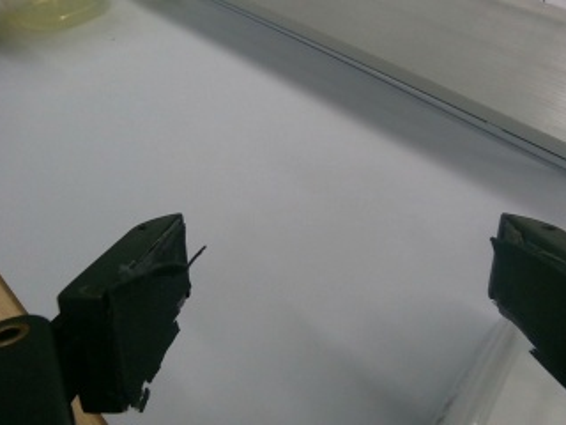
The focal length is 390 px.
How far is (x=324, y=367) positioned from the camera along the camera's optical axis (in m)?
0.156

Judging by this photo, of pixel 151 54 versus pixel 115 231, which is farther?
pixel 151 54

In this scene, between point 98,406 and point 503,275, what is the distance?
89 mm

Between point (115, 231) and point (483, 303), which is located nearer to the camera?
point (483, 303)

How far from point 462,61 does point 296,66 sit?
11.3cm

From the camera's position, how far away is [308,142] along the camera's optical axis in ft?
0.758

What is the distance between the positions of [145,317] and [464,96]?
22.2cm

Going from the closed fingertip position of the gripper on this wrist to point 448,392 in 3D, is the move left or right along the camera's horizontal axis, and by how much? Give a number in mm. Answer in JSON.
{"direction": "right", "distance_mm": 50}

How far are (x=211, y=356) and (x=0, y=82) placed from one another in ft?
0.814

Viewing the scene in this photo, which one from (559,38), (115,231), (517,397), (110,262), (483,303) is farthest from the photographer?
(559,38)

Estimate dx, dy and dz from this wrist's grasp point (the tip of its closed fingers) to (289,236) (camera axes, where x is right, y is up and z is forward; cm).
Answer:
(-1.2, -0.6, 8.1)

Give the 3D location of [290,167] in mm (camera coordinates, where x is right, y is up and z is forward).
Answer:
(5, 26, 220)

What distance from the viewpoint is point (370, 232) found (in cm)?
19.2

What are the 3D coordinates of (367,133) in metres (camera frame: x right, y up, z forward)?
(0.052, 0.048, 0.234)

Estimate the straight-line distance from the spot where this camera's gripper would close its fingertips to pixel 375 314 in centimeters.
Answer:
7.3

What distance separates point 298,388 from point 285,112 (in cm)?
16.4

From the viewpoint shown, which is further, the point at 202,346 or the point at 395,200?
the point at 395,200

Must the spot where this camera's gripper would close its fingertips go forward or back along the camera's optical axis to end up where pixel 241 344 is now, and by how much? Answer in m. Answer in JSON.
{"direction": "forward", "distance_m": 0.052}

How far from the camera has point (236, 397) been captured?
0.151m

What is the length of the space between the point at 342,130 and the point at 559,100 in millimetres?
133

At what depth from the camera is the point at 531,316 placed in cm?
7.9

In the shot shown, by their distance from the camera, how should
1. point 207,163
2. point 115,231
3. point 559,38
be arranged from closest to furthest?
point 115,231 → point 207,163 → point 559,38

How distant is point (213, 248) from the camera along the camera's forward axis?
191 millimetres

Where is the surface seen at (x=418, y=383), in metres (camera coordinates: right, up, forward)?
(0.054, -0.068, 0.151)

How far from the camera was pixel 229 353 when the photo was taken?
161mm

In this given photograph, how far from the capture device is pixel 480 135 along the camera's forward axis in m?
0.229

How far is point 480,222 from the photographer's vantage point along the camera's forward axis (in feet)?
0.635
